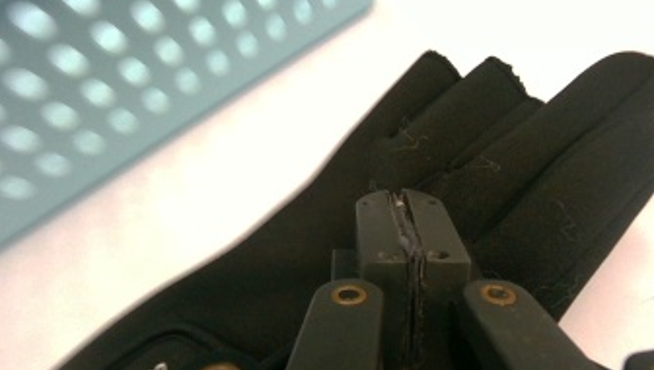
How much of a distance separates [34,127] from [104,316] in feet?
0.23

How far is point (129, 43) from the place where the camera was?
15.5 centimetres

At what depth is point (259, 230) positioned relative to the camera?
0.16 metres

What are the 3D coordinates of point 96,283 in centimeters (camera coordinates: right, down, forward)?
(-8.8, 3.8, 16.7)

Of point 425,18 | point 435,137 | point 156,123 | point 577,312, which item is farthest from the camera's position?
point 425,18

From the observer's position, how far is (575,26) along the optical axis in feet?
0.64

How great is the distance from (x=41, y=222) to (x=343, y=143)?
12.8 cm

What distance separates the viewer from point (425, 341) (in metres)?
0.08

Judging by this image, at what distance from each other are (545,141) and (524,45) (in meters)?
0.09

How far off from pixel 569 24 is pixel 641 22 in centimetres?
3.2

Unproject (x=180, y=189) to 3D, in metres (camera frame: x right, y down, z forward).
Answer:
(-0.062, 0.002, 0.184)

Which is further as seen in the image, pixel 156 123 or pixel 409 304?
pixel 156 123

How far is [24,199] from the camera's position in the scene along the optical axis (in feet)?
0.56

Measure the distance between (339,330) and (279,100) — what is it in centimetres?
15.4

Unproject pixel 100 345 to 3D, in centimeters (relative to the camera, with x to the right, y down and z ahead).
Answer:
(-7.0, 5.0, 13.3)

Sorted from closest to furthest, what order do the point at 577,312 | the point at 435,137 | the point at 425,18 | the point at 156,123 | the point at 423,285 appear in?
1. the point at 423,285
2. the point at 577,312
3. the point at 435,137
4. the point at 156,123
5. the point at 425,18

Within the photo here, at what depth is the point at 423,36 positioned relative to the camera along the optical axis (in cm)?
20.8

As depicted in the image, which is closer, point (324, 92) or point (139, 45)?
point (139, 45)

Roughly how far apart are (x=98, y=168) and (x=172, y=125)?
3.4 cm

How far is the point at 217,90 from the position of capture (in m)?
0.19

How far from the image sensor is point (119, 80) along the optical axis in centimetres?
16.2

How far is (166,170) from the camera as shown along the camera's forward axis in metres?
0.19

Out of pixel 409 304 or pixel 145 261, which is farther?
pixel 145 261
